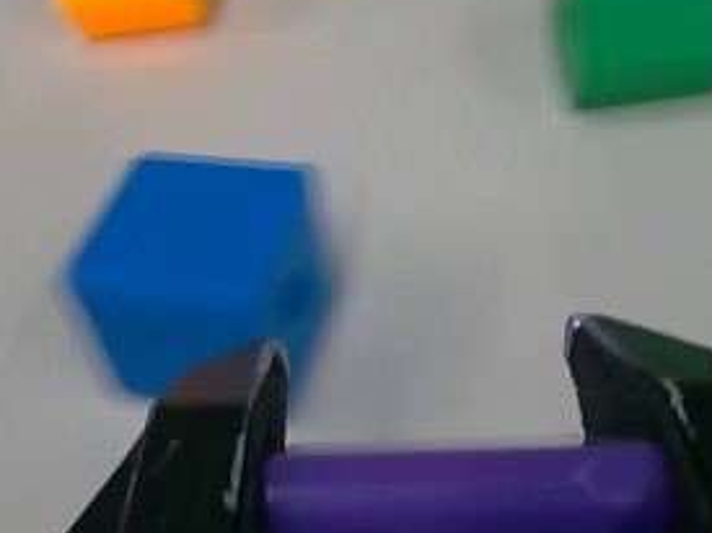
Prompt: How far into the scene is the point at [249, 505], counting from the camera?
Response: About 6.8 centimetres from the camera.

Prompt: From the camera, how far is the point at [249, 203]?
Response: The camera is 15.2 centimetres from the point at [249, 203].

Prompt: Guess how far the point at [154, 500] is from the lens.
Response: About 6.5 centimetres.

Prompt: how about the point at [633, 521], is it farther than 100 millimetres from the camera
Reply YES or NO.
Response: NO

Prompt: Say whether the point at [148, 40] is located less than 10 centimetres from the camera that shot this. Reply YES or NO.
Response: NO

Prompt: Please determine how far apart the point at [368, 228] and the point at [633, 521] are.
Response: I get 12.1 centimetres.

